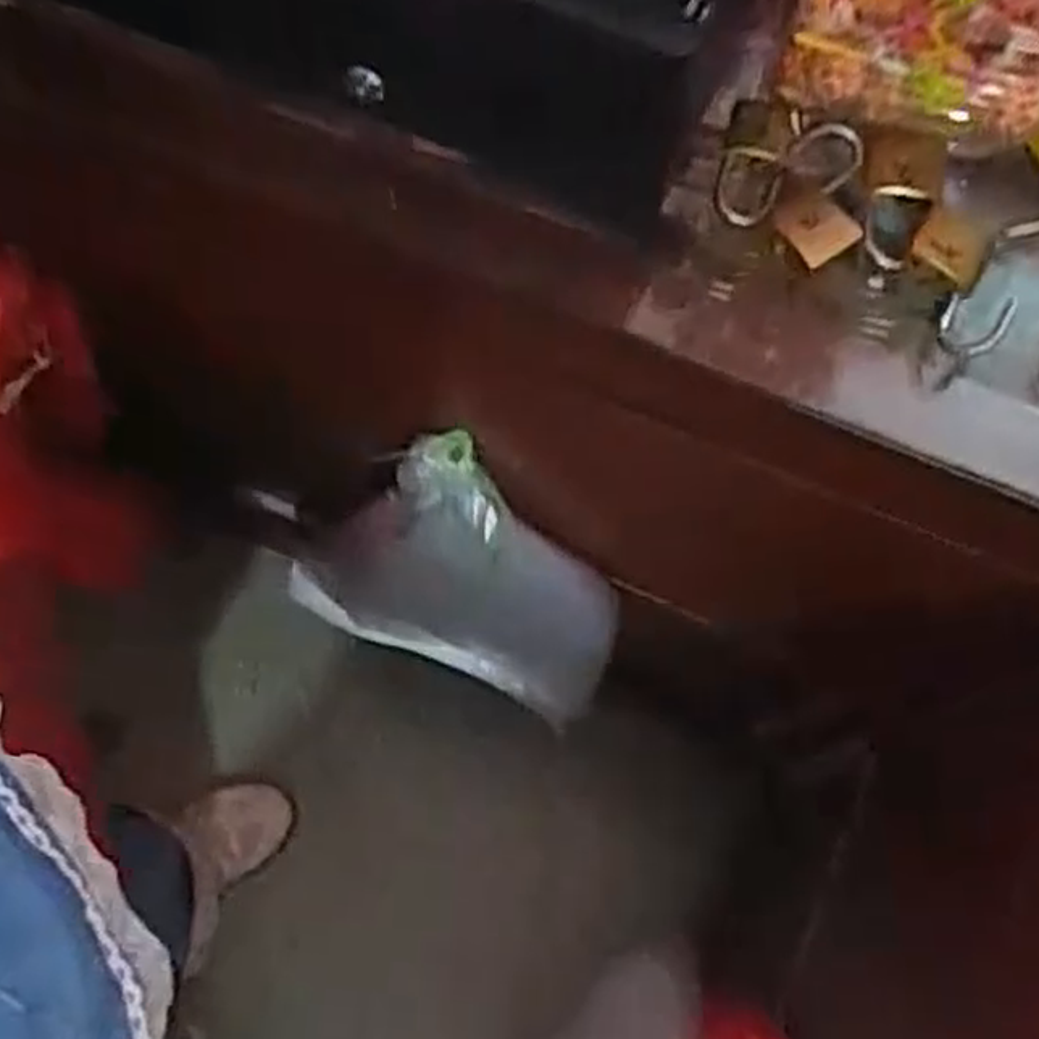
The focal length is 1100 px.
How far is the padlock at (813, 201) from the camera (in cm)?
54.1
